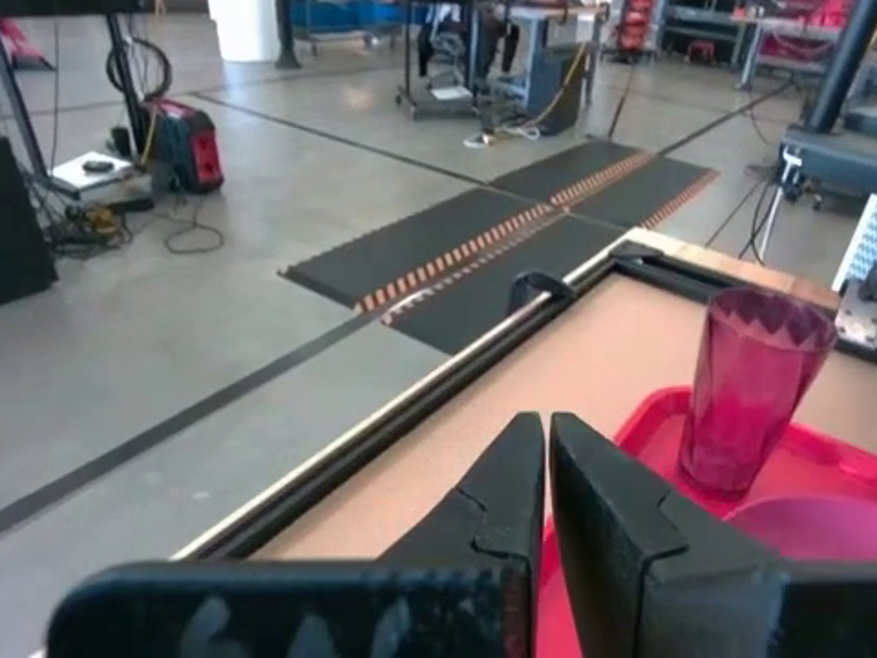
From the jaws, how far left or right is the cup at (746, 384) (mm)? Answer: 166 mm right to line up with the cup at (746, 384).
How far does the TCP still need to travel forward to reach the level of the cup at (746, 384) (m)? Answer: Still 0.282 m.
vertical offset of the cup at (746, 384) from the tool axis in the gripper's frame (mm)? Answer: The TCP, moving up or down in the end effector's frame to center on the cup at (746, 384), needs to go 119 mm down.
